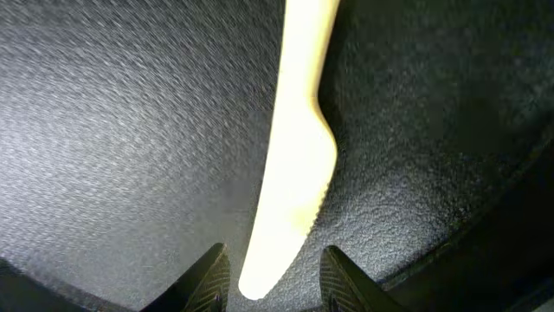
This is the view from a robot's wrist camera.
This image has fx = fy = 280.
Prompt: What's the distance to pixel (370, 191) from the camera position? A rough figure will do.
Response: 10 cm.

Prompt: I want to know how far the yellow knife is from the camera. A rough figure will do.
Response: 10 cm.

